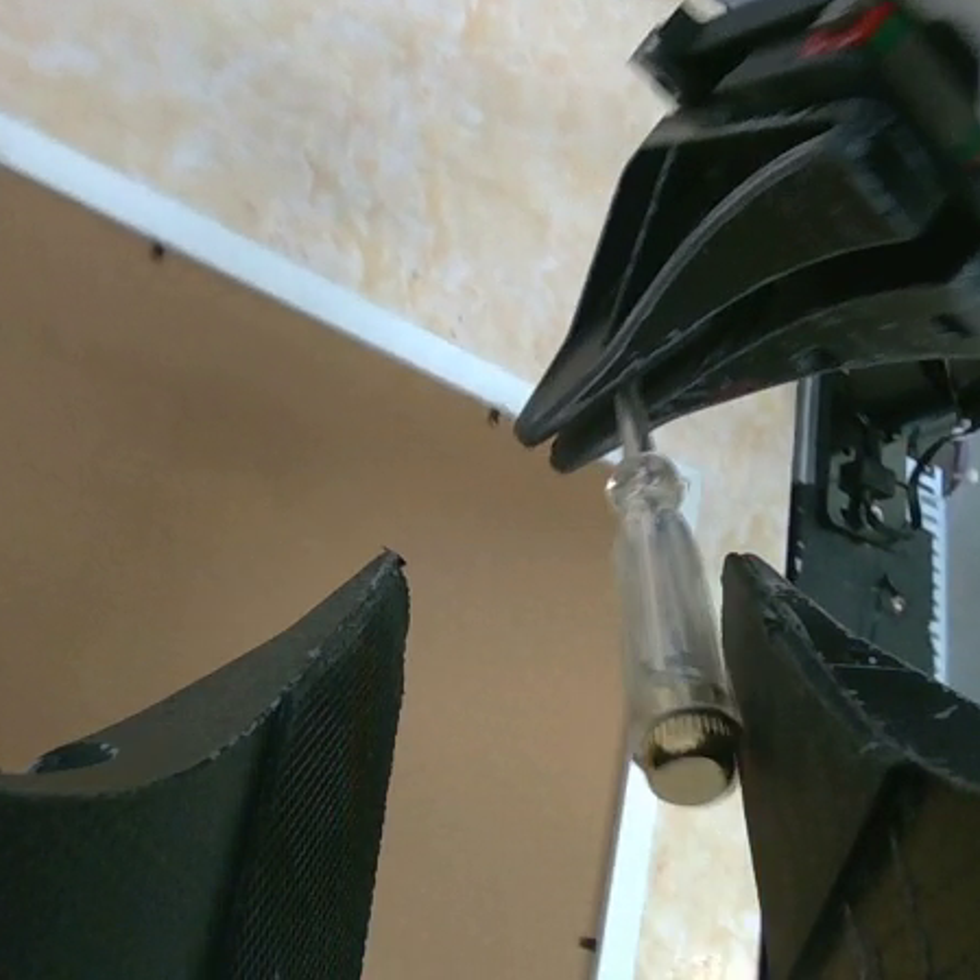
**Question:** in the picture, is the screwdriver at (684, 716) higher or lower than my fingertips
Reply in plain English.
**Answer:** In the picture, the screwdriver at (684, 716) appears lower than the fingertips.

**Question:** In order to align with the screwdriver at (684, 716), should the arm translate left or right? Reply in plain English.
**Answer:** Relative to the gripper, the screwdriver at (684, 716) is on the right.

